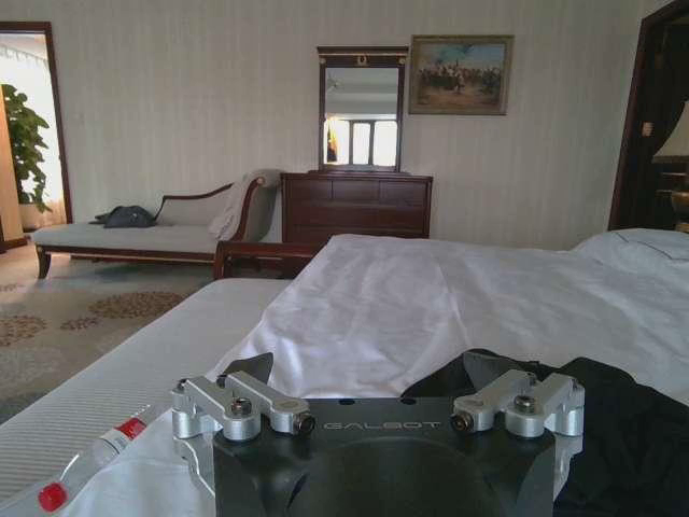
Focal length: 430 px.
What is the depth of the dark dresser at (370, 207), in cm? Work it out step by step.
True size ≈ 111.7 cm
Opposite edges: (283, 207), (430, 207)
Size in pixels = 430 - 283 = 147 px
Depth = focal length * true size / size in pixels = 430 * 111.7 / 147 = 326.7 cm
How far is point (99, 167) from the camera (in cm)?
379.9
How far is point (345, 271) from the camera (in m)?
1.242
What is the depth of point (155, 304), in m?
2.776
